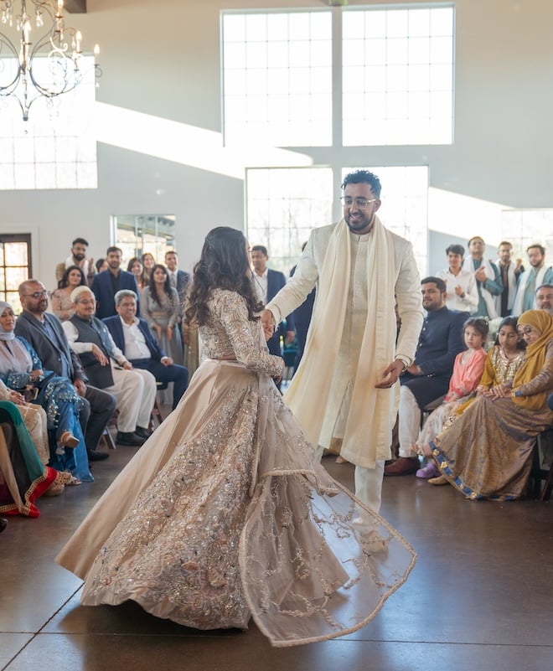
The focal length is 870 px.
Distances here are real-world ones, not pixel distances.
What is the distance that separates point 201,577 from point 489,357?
326 cm

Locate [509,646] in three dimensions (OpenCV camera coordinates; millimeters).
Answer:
(774, 1031, 2891)

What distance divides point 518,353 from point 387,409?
1.97m

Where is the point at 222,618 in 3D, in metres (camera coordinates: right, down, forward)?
(-0.18, 0.95, 2.92)

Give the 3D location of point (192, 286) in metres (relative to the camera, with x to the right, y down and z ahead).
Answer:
(-0.32, -0.19, 3.35)

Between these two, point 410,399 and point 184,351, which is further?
point 184,351

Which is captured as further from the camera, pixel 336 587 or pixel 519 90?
pixel 519 90

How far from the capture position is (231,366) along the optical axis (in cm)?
335

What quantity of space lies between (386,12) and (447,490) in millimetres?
8711

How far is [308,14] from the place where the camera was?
1221 centimetres

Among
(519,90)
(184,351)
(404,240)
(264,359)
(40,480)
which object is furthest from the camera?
(519,90)

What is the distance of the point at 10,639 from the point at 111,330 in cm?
462

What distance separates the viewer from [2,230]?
1244 centimetres

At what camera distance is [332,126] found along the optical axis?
12.2 metres

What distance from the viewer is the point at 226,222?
12312mm

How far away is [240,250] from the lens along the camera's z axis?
3305 mm

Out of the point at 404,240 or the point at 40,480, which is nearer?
the point at 404,240

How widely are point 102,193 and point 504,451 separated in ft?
28.0

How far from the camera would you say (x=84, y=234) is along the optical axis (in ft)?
40.6

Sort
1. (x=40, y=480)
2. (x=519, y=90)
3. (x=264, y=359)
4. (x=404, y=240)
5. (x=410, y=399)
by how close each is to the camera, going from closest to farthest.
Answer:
(x=264, y=359), (x=404, y=240), (x=40, y=480), (x=410, y=399), (x=519, y=90)

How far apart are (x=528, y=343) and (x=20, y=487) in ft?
10.3

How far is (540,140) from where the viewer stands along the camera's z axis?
1181cm

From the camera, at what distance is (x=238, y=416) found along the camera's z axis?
10.8 feet
